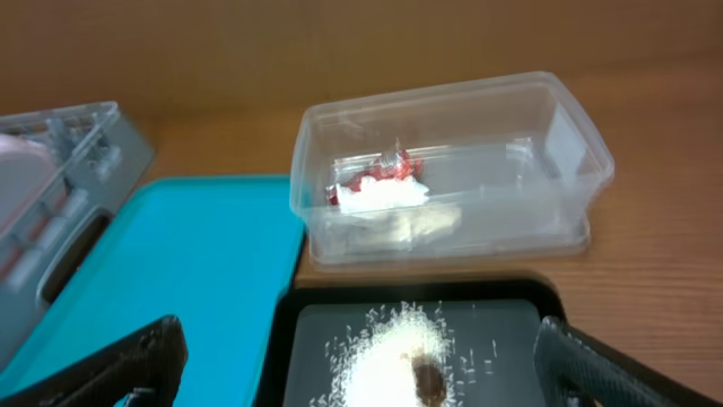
How far would the fingers have to move in a straight line to touch the white tissue scrap near x=385, y=193? Reply in plain English. -> 35.5 cm, roughly.
